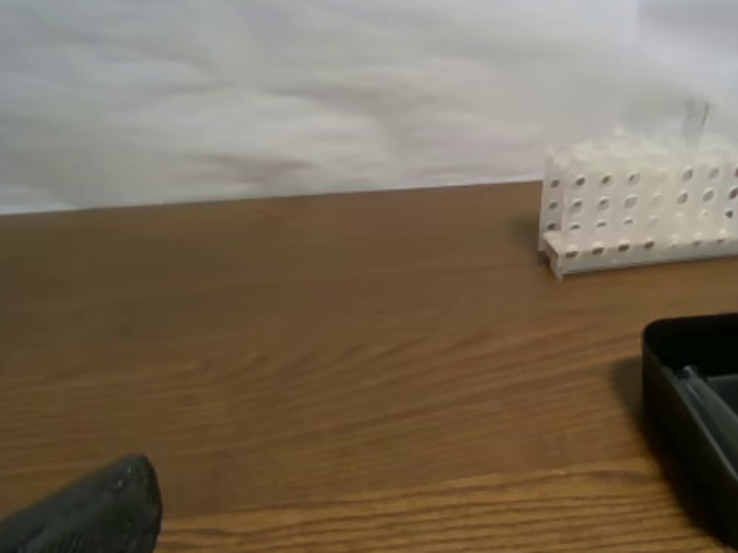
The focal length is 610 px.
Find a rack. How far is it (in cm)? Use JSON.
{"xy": [660, 209], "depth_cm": 46.8}
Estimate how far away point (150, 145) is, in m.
0.58
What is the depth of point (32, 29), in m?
0.51
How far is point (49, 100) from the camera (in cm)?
54.4
